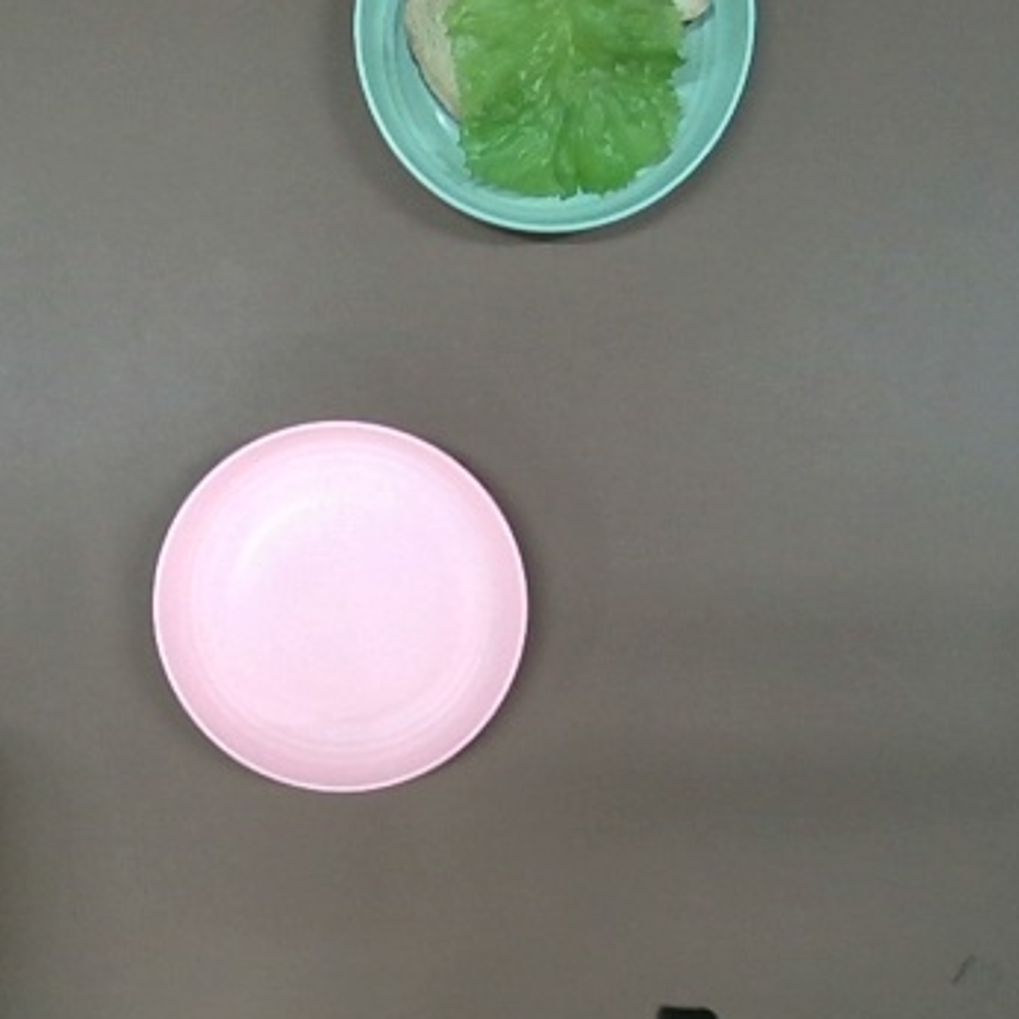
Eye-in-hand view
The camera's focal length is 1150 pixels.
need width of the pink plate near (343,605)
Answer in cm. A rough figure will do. Around 20 cm across.
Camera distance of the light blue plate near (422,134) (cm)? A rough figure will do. Estimated at 58 cm.
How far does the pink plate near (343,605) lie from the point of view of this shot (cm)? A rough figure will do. I'd say 63 cm.
